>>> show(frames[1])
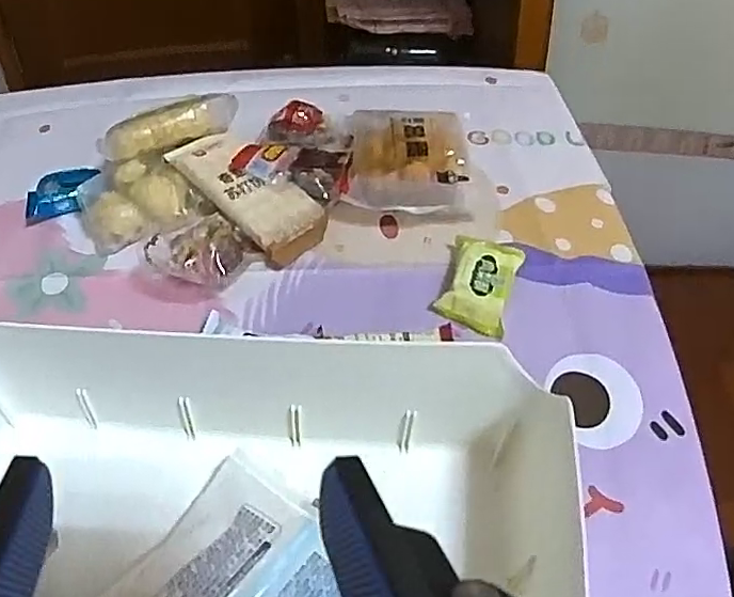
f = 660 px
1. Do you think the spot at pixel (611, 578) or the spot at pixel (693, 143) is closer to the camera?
the spot at pixel (611, 578)
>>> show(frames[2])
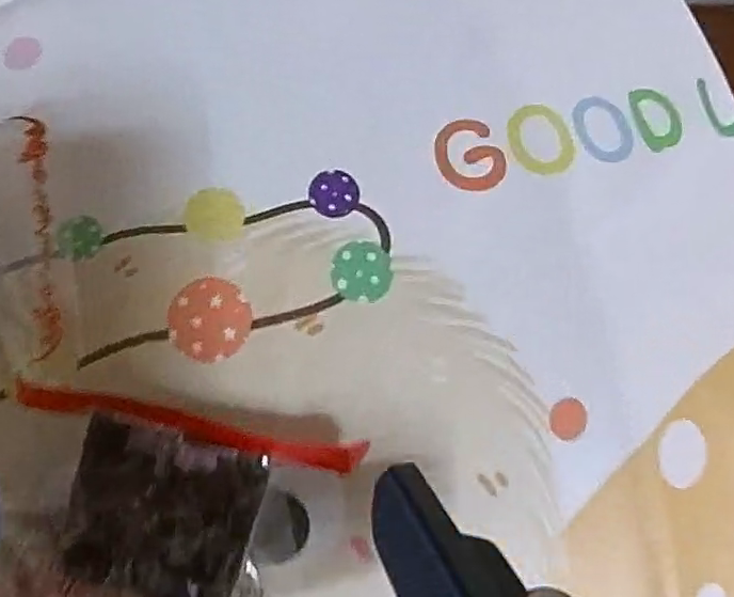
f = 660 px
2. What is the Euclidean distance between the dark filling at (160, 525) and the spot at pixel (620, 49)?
18.2 centimeters
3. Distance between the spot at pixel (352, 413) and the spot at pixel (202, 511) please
4.2 centimeters
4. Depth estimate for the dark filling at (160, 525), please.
12.4 centimeters
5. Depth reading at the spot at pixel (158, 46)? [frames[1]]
159.6 centimeters
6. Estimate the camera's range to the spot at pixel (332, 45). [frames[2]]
17.1 centimeters
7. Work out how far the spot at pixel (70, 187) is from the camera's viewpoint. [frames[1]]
47.1 centimeters
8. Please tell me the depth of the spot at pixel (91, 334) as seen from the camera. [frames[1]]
31.5 centimeters
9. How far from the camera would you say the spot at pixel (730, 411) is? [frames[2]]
15.9 centimeters
